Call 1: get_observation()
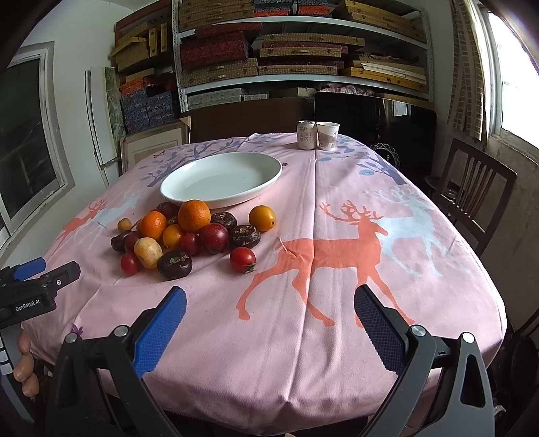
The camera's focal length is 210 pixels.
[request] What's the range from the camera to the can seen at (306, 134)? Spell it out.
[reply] Fifty-nine centimetres
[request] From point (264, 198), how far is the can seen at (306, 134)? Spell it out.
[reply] Thirty-four centimetres
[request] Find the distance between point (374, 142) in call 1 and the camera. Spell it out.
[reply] One hundred twenty centimetres
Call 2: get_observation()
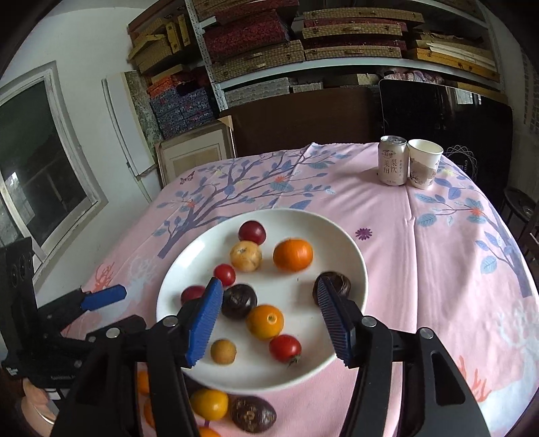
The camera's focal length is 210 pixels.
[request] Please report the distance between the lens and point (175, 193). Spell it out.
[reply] Fifty-eight centimetres
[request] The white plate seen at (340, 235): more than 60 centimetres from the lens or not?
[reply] Nope
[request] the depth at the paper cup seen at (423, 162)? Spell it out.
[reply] Twenty-nine centimetres
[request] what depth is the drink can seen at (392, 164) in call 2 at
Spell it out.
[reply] Thirty-three centimetres
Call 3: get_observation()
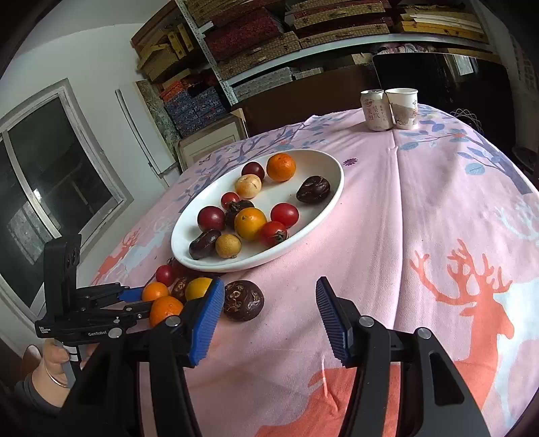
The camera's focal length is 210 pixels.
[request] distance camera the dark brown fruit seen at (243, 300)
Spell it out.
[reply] Seventeen centimetres
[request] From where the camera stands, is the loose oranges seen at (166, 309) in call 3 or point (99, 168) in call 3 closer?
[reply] The loose oranges seen at (166, 309) in call 3
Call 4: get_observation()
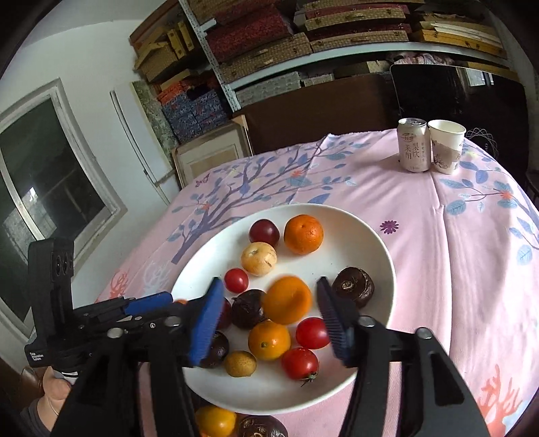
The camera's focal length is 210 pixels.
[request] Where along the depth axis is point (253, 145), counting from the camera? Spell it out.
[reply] One hundred twenty centimetres
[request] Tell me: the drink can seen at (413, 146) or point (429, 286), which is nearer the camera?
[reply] Point (429, 286)
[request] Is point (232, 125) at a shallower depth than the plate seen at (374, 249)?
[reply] Nope
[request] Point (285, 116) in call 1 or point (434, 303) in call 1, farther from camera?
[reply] Point (285, 116) in call 1
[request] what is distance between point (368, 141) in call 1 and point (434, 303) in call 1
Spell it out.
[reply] One hundred thirty-two centimetres
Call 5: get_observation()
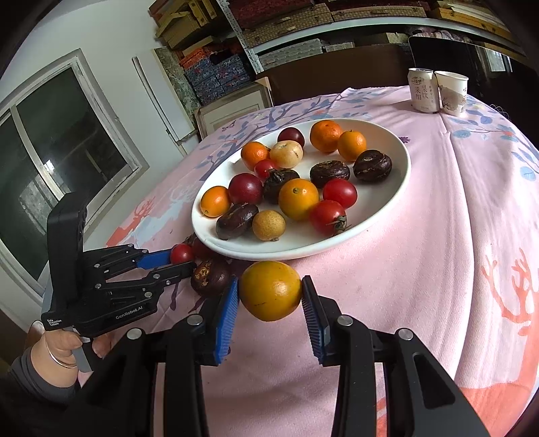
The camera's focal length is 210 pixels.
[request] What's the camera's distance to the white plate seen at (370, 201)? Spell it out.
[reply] Eighteen centimetres
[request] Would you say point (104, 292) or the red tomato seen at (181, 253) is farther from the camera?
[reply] The red tomato seen at (181, 253)
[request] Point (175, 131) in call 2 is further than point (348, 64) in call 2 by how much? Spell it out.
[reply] Fifty-seven centimetres
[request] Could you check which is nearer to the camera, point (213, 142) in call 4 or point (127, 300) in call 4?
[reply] Point (127, 300) in call 4
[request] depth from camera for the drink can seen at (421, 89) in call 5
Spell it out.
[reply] Twenty-five centimetres
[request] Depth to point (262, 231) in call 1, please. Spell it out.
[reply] Twenty-nine centimetres
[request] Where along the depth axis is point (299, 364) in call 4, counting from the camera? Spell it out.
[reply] Thirteen centimetres
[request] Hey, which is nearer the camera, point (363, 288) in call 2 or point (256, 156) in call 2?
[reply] Point (363, 288) in call 2
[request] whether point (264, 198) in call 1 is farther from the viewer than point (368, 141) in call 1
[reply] Nope
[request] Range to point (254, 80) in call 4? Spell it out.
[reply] Ninety-six centimetres
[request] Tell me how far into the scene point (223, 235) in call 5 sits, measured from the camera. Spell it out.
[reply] Twenty centimetres
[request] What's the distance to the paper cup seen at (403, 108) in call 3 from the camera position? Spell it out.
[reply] Thirty centimetres
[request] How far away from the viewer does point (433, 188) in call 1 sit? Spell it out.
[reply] One hundred four centimetres
